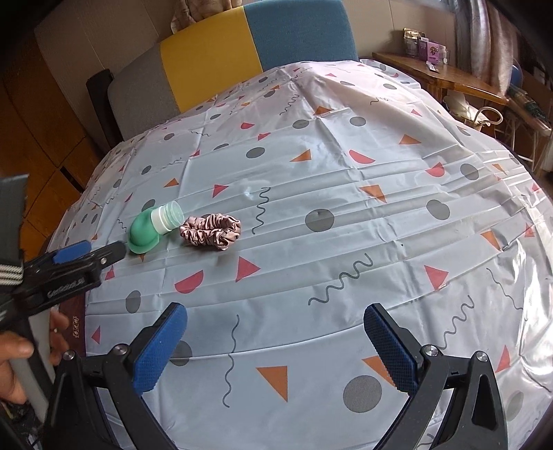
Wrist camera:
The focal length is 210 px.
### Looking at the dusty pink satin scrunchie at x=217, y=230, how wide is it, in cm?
approximately 3.7 cm

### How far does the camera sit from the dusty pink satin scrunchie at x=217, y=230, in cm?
approximately 22.4 cm

